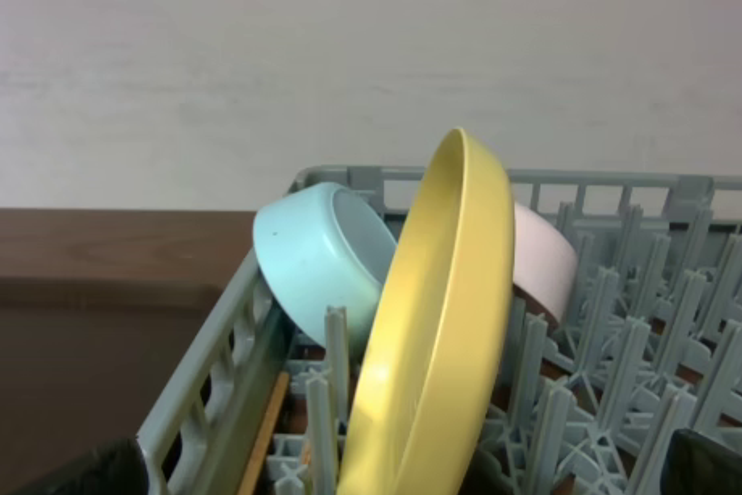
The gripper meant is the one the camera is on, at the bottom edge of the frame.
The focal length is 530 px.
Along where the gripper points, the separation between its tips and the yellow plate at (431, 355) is 0.05 m.
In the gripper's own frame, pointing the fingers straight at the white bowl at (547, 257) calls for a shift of 0.09 m to the right and 0.05 m down.
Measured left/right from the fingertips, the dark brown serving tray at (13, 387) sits 0.26 m to the left.
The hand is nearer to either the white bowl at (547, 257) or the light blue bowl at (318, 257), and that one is the light blue bowl.
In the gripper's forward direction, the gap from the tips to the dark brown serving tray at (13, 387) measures 0.22 m.
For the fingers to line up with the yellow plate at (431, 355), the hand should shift 0.01 m to the right.
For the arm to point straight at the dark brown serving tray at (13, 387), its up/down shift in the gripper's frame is 0.14 m down.
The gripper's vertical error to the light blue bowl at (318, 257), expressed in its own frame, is 0.04 m down.
